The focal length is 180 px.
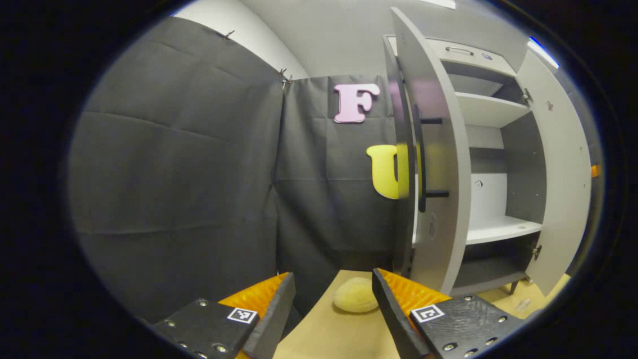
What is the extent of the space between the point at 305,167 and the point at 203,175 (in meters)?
0.563

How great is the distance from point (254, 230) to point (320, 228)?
357 millimetres

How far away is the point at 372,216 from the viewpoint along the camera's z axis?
89.1 cm

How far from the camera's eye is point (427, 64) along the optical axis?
16.5cm

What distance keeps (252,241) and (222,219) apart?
0.734ft

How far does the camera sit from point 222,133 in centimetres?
70.7

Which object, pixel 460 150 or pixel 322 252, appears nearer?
pixel 460 150

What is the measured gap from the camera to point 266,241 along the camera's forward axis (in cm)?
90.2

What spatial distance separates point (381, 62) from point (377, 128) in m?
2.545

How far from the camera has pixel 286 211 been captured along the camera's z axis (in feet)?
3.283

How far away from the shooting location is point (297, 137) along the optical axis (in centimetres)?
106.2

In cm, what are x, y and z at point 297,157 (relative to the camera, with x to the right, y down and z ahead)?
(-12.7, -14.9, 103.6)

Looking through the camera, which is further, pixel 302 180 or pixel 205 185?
pixel 302 180

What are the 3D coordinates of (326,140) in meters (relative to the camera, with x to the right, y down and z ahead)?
(0.039, -0.261, 1.024)

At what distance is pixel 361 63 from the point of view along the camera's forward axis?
251.4cm

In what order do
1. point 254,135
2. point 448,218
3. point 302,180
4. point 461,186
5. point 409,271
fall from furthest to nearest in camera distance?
point 302,180 > point 254,135 > point 409,271 > point 448,218 > point 461,186

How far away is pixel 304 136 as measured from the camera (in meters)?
1.056
